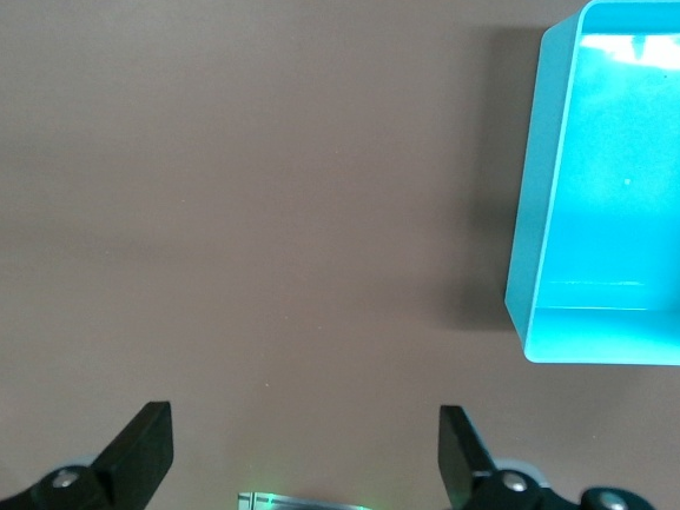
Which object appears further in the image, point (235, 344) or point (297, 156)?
point (235, 344)

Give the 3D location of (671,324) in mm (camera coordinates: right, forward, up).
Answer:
(366, 500, -77)

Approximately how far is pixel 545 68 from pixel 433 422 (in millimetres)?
439

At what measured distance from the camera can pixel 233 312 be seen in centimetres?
55.6

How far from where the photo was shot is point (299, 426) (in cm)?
61.3

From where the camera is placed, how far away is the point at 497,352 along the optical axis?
560mm

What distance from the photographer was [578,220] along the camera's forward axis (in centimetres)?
49.8

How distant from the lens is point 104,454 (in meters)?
0.117

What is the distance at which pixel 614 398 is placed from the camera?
577mm

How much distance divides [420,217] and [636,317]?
273mm

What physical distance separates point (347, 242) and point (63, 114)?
0.335 metres

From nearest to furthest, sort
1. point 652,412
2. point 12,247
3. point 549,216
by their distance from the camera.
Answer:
point 549,216 → point 12,247 → point 652,412

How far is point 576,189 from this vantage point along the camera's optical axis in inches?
19.13

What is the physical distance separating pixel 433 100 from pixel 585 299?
0.292 metres

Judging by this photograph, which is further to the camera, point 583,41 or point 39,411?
point 39,411

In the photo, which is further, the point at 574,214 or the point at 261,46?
the point at 574,214

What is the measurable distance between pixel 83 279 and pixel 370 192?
0.362m

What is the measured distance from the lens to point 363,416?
60.2 cm

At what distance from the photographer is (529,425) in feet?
1.958

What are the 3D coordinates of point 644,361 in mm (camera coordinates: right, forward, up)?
(294, 438, -102)

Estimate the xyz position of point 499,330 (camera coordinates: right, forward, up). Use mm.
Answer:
(192, 550, -91)

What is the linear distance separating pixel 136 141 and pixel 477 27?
1.217 feet

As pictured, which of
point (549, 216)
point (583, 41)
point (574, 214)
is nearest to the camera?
point (549, 216)
